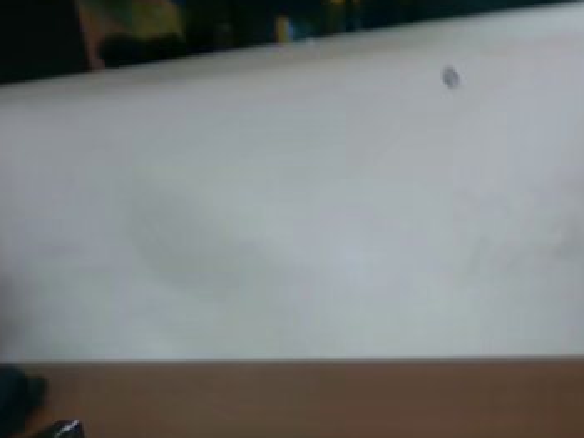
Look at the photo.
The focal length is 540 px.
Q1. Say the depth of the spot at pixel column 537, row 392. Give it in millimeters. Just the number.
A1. 548

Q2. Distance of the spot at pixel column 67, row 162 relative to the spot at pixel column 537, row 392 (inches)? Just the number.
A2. 25.1

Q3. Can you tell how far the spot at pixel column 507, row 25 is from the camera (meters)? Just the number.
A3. 0.551

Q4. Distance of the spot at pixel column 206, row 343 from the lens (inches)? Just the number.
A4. 29.3

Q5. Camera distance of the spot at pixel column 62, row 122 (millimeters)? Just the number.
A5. 728

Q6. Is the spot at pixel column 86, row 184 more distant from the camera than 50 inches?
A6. no

